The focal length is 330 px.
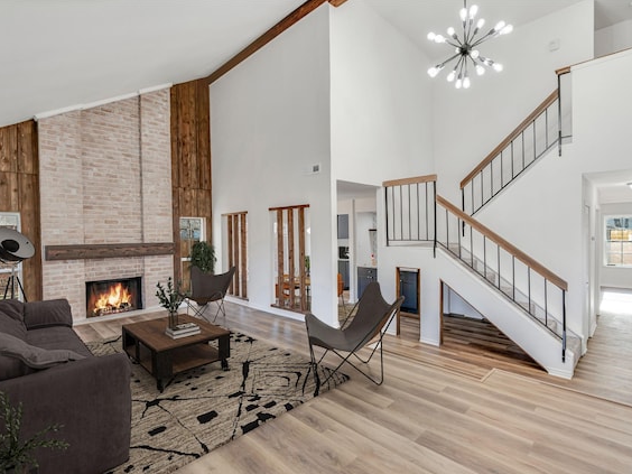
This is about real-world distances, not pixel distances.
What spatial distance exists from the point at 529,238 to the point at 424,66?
4.35 meters

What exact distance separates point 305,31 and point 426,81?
2.97 m

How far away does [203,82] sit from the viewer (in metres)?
7.68

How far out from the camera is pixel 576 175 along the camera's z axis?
13.5 ft

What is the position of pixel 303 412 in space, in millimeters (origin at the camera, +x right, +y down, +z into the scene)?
(-105, 1462, 2700)

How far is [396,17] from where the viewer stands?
586 centimetres

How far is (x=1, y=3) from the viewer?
182 cm

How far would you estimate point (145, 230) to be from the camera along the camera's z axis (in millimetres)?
6307

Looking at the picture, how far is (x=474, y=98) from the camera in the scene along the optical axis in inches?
250

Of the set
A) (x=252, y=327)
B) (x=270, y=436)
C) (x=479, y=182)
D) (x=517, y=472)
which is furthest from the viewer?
(x=479, y=182)

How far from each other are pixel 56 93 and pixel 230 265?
13.8 feet

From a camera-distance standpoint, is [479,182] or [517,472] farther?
[479,182]

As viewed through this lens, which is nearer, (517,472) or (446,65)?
(517,472)

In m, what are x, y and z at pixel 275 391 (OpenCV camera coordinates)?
(-0.38, 1.44, 3.03)

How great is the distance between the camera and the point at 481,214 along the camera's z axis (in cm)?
522

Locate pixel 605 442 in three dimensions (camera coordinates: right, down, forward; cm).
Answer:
(207, 146, 229)

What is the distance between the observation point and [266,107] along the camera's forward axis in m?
6.15

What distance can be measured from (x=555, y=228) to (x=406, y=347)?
2.59m

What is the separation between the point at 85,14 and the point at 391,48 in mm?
5127

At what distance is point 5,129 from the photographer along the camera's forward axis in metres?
5.08

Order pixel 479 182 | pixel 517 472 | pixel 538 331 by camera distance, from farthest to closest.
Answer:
pixel 479 182 → pixel 538 331 → pixel 517 472

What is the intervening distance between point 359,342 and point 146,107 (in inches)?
239

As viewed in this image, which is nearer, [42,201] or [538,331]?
[538,331]
